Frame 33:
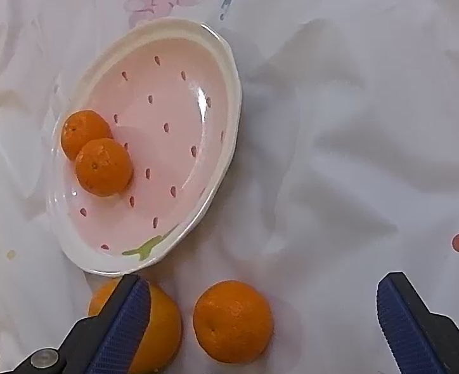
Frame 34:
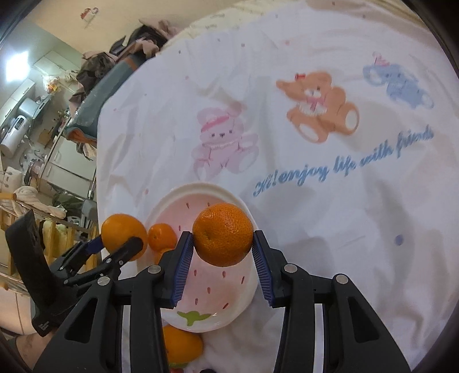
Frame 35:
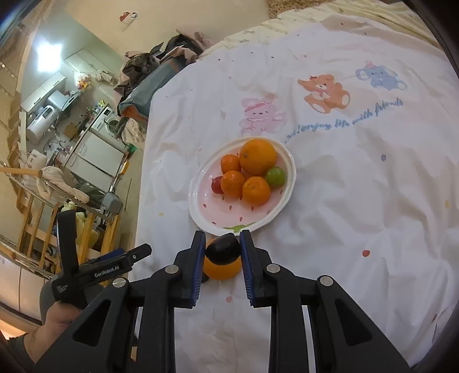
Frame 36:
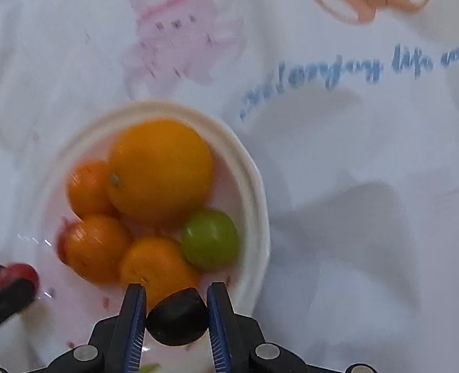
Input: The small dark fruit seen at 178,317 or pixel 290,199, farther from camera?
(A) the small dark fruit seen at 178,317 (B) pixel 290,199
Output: B
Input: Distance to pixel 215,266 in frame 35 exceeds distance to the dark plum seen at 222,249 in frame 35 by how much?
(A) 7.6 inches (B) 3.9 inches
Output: B
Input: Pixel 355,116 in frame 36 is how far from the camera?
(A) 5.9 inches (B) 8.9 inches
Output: A
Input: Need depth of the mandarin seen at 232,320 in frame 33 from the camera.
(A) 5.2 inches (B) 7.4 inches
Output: B
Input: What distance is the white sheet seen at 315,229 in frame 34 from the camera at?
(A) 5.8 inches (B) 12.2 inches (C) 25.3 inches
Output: A
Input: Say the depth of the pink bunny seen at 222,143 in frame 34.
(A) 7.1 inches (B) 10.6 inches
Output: B
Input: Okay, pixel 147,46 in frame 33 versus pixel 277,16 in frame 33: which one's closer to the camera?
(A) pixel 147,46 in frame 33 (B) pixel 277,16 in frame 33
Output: B
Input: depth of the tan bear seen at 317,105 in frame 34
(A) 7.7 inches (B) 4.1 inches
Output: A
